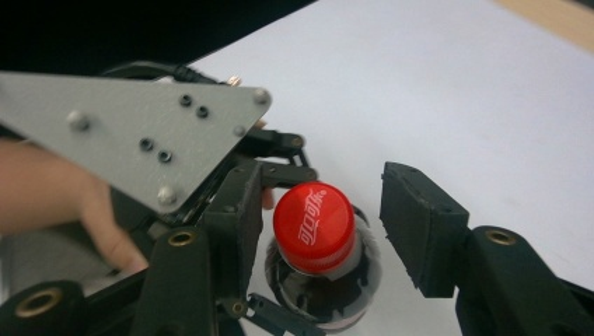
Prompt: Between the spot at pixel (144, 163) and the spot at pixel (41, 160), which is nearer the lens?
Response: Depth-wise, of the spot at pixel (41, 160) and the spot at pixel (144, 163), the nearer is the spot at pixel (144, 163).

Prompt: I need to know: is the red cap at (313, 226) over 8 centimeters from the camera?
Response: yes

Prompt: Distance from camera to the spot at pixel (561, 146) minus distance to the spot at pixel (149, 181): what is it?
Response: From the camera, the spot at pixel (561, 146) is more distant than the spot at pixel (149, 181) by 20.7 centimeters.

